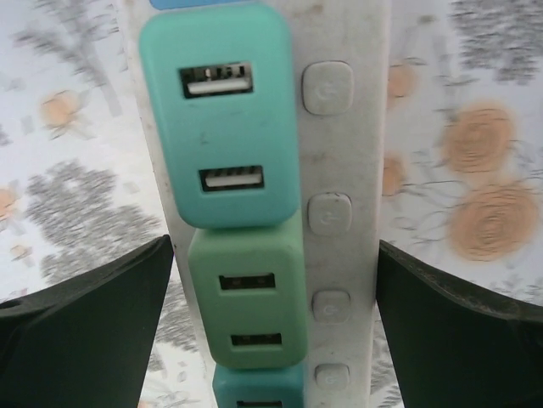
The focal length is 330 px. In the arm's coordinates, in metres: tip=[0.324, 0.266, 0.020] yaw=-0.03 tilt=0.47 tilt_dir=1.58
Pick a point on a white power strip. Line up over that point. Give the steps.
White power strip: at (340, 37)
Where the gripper would land: (269, 245)
Offset right in the picture ≈ 0.021 m
Offset up in the picture ≈ 0.082 m
Picture right, in the arm's axes = (cos(yaw), sin(yaw)) = (cos(-0.03), sin(-0.03)) = (1.000, -0.030)
Picture up, in the arm's axes = (-sin(yaw), cos(yaw)) = (0.030, 1.000)
Move = offset right * picture right + offset up * picture up = 0.021 * (1.000, -0.030) + 0.082 * (0.030, 1.000) = (0.023, 0.081) m
Target = tip + move = (0.324, 0.266) + (0.023, 0.081) = (0.347, 0.347) m
Length of the move = sqrt(0.023^2 + 0.081^2) = 0.084 m
Lined up already (within 0.02 m)? 0.084 >= 0.02, so no
